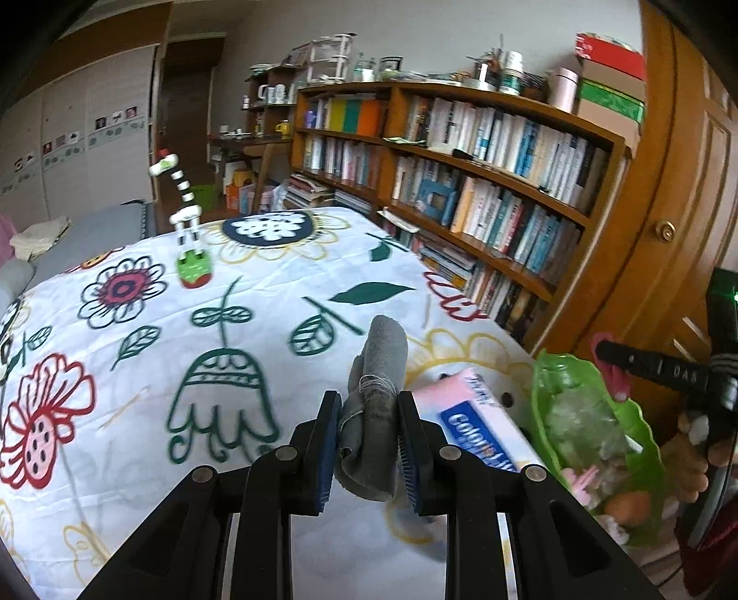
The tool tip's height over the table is 9.1 centimetres.
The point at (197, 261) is 2.9 centimetres above the table.
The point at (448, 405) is 5.1 centimetres above the table.
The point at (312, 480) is 12.1 centimetres above the table.
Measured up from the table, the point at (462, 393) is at 5.1 centimetres.
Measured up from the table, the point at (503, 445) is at 5.0 centimetres.
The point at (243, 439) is 0.0 centimetres above the table.
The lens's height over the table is 20.4 centimetres.
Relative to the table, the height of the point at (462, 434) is 5.1 centimetres.
